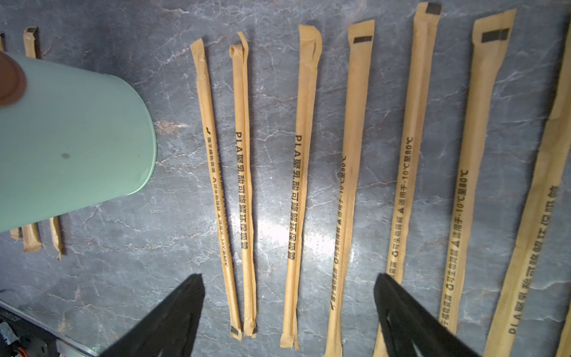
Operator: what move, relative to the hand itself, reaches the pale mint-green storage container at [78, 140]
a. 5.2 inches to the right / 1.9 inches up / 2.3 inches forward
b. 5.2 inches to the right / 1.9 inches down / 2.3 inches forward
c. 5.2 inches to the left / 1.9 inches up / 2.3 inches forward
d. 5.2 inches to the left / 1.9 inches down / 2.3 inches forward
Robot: c
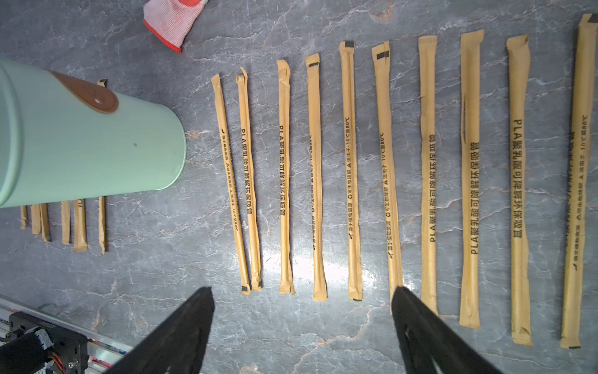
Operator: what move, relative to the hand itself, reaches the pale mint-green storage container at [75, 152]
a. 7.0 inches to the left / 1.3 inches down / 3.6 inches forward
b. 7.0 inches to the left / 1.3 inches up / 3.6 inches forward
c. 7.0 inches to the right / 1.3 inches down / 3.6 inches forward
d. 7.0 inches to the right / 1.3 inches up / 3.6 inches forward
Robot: b
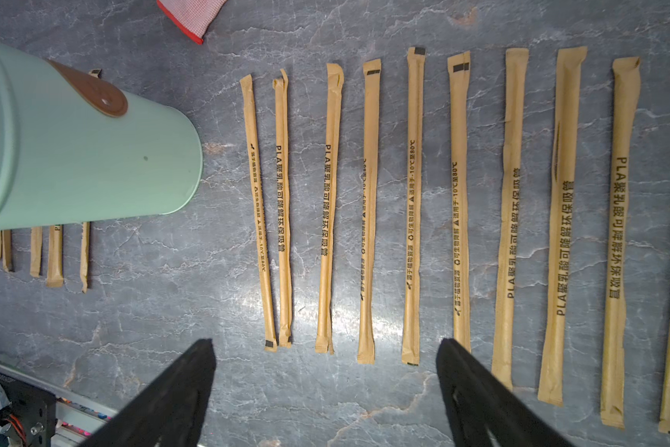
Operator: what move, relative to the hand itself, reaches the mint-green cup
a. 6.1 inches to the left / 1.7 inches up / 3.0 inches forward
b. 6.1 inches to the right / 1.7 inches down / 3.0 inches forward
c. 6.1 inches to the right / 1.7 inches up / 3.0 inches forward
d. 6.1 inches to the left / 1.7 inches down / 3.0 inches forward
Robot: a
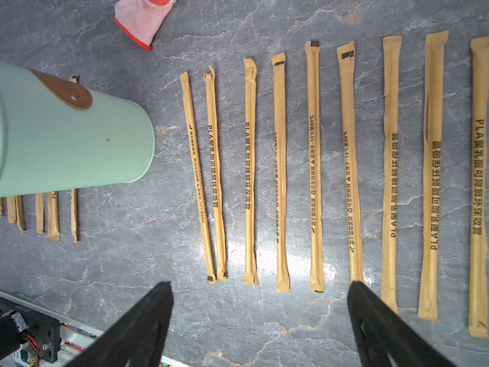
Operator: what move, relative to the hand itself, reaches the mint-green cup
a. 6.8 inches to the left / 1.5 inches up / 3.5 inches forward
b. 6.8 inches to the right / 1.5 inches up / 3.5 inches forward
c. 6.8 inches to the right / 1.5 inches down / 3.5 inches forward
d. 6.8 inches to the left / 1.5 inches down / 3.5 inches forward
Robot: a
